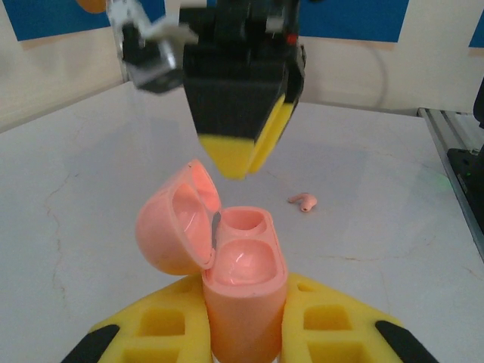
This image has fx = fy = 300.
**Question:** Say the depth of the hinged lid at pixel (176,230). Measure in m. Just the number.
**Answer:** 0.062

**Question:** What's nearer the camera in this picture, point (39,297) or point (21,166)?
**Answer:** point (39,297)

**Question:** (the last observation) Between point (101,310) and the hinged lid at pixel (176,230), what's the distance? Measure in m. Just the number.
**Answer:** 0.219

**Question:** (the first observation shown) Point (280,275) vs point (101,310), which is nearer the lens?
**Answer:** point (280,275)

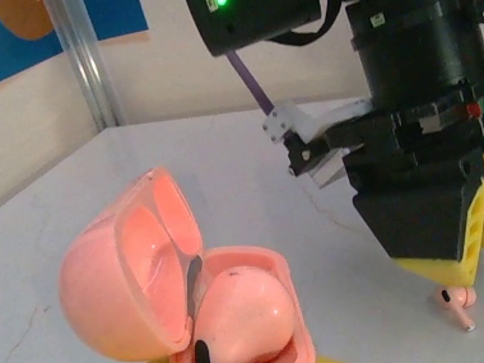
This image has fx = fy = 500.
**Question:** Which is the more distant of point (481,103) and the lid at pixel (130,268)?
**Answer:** point (481,103)

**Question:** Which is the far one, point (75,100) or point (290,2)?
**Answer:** point (75,100)

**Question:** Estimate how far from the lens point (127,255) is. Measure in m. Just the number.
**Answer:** 0.073

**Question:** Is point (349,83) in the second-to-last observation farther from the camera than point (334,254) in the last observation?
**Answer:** Yes.

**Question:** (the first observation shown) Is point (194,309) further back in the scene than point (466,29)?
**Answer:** No.

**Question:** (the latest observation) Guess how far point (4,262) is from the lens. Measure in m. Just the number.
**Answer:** 0.480

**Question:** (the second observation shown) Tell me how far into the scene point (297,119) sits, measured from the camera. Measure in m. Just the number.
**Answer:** 0.299

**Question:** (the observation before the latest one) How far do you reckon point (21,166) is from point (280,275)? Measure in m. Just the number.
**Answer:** 0.475

